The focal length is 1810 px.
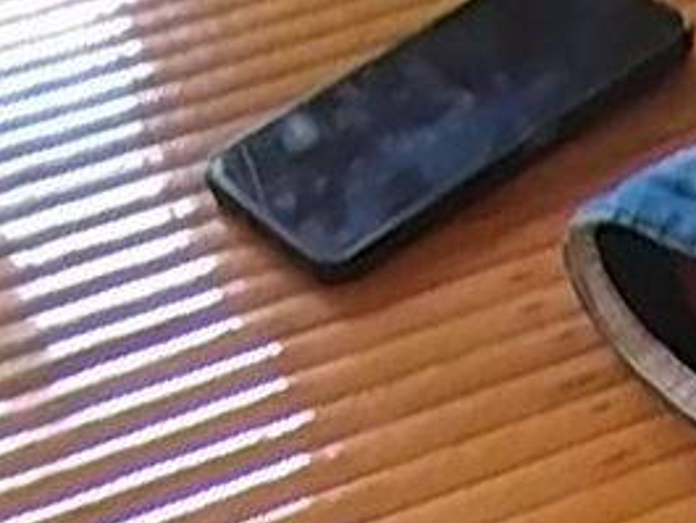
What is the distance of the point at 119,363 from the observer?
22.96 inches

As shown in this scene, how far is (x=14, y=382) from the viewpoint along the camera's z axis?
1.924 ft

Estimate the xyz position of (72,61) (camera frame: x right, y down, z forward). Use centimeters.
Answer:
(-10.4, -7.6, 71.4)

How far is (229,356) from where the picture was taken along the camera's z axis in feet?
1.90

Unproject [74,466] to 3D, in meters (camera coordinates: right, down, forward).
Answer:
(-0.082, 0.062, 0.559)

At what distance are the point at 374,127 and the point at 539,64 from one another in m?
0.06

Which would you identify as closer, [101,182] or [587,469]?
[587,469]

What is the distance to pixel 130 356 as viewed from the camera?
58.2 centimetres

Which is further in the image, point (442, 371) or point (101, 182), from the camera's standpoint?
point (101, 182)

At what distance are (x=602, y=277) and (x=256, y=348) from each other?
115 mm

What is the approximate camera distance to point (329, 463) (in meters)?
0.53

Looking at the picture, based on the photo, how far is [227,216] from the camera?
0.62 m

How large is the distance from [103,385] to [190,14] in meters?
0.19

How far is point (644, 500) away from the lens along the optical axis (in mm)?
501

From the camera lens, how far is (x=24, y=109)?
0.70 metres

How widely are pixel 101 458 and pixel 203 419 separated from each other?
33mm

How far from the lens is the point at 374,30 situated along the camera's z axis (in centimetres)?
67.5

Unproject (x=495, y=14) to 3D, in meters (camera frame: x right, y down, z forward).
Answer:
(0.053, -0.088, 0.653)

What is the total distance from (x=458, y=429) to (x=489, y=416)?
1.0cm

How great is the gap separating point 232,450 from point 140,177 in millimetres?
136
